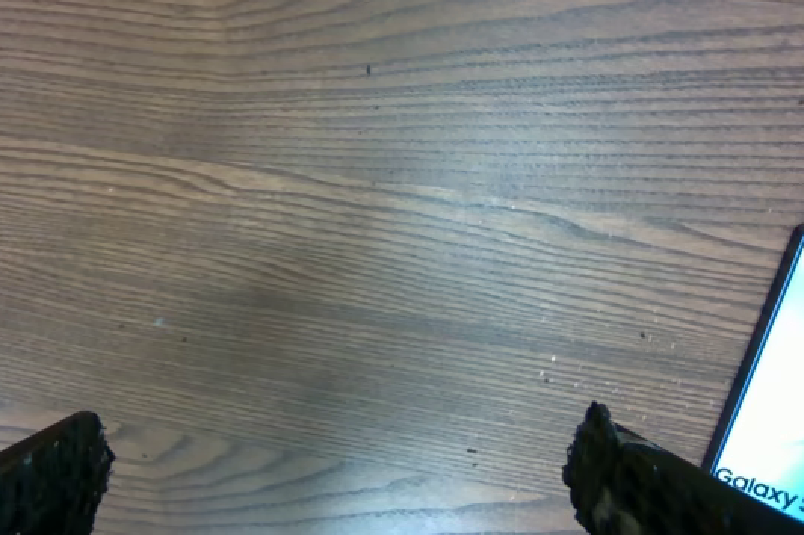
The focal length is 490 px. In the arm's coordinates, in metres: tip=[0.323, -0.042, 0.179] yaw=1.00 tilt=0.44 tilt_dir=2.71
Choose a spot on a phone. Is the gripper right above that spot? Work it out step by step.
Phone: pixel (766, 455)
Going straight down, the gripper lands at: (366, 320)
Gap right in the image: about 0.217 m
Gap up in the image: about -0.068 m
Image right, in the arm's axes = (cos(yaw), sin(yaw)) = (cos(1.00), sin(1.00)) = (0.540, 0.841)
Image up, in the arm's axes = (-sin(yaw), cos(yaw)) = (-0.841, 0.540)
Move = gap right * image right + gap up * image up = 0.217 * (0.540, 0.841) + (-0.068) * (-0.841, 0.540) = (0.174, 0.146) m
New position = tip + move = (0.323, -0.042) + (0.174, 0.146) = (0.497, 0.104) m
Distance to move = sqrt(0.174^2 + 0.146^2) = 0.227 m
Lined up (within 0.02 m)? 0.227 >= 0.02, so no
